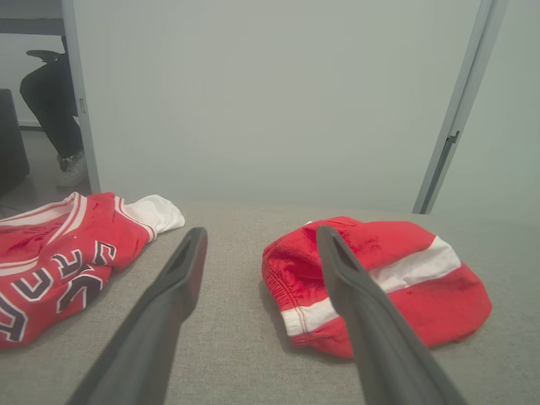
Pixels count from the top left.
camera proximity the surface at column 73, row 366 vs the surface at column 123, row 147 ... the surface at column 73, row 366
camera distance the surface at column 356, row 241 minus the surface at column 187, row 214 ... -18cm
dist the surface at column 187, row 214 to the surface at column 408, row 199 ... 69cm
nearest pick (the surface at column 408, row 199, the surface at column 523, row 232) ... the surface at column 523, row 232
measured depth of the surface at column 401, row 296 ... 25cm
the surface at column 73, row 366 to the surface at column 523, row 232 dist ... 71cm
